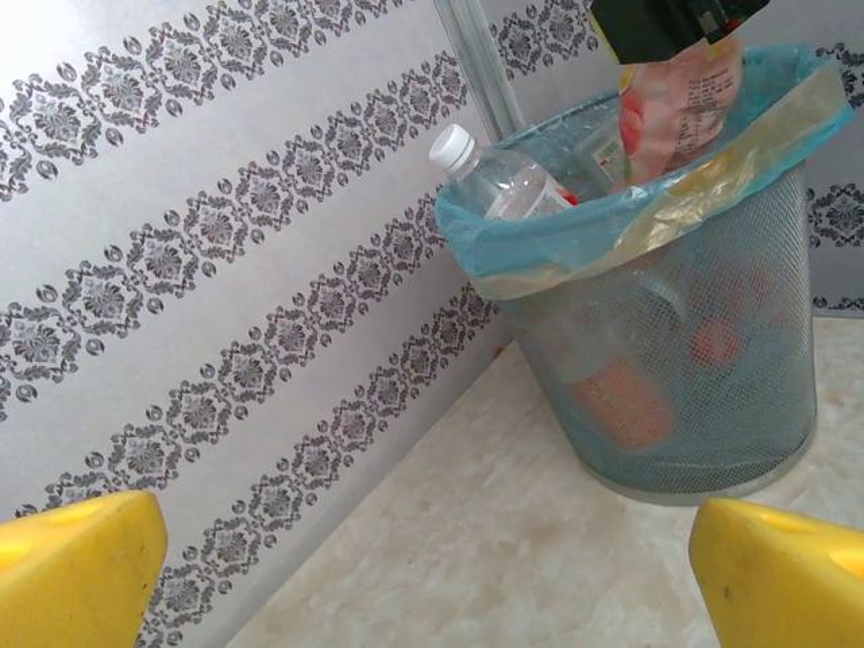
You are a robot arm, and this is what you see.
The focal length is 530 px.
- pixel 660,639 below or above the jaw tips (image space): below
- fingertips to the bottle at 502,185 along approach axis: 330 millimetres
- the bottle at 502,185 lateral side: right
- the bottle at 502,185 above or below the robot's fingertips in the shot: above
